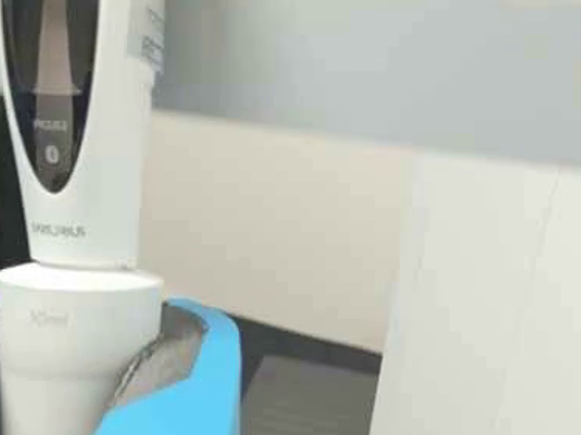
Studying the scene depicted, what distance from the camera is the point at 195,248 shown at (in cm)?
119.4

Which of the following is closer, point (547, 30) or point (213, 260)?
point (547, 30)

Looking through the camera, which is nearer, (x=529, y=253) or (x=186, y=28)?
(x=186, y=28)

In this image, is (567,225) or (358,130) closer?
(358,130)

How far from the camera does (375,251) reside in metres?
1.07

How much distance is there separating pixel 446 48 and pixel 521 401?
0.20 m

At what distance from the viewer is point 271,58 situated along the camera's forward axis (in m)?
0.17

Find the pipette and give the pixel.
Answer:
(118,180)

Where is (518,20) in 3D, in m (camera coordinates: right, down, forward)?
(0.053, -0.045, 0.159)

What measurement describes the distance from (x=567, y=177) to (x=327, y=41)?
160mm

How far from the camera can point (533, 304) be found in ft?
0.99

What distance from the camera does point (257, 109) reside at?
7.05 inches

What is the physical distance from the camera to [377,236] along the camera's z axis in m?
1.06

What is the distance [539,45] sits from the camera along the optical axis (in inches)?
6.23

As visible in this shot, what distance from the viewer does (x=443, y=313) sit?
1.302 feet

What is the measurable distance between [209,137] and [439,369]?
79.2 cm

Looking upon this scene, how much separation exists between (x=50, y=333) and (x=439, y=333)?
1.079ft

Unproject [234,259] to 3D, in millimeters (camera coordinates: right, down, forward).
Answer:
(-97, 73, 1170)
